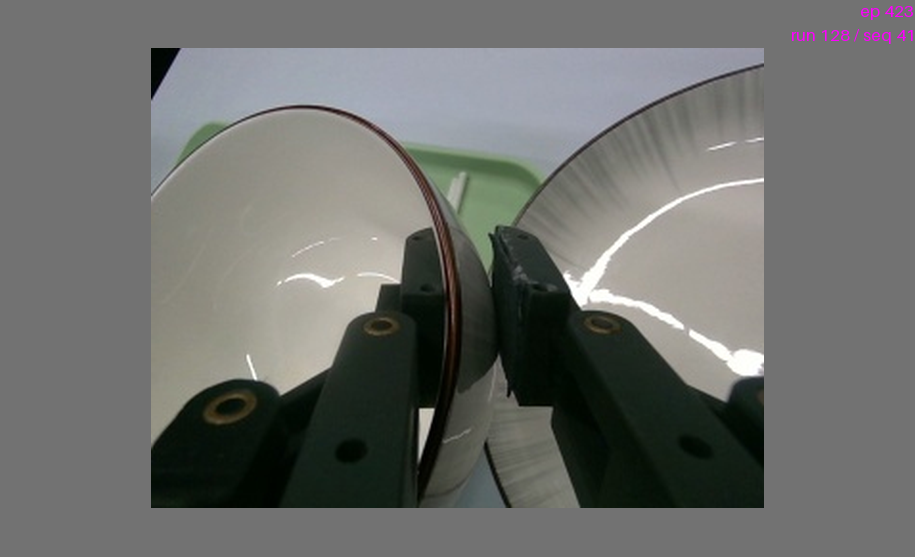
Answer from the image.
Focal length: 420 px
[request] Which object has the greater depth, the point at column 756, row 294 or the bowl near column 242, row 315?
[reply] bowl near column 242, row 315
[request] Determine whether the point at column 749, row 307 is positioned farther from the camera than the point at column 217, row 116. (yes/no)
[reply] no
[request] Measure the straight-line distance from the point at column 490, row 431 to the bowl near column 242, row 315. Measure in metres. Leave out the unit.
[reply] 0.118
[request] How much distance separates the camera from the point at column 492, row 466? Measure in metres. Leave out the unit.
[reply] 0.133
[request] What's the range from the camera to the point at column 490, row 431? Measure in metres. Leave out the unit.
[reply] 0.138
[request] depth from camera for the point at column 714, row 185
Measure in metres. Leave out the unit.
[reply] 0.154
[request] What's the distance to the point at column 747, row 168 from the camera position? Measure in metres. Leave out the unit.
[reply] 0.149
